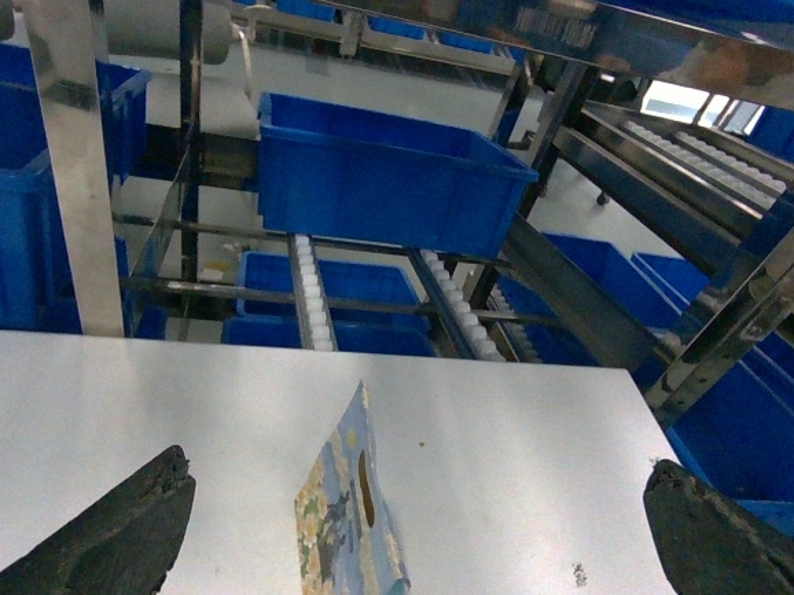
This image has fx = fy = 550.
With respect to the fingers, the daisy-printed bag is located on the left.
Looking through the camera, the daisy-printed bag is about 30.4 centimetres away.
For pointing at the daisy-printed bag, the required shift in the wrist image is down.
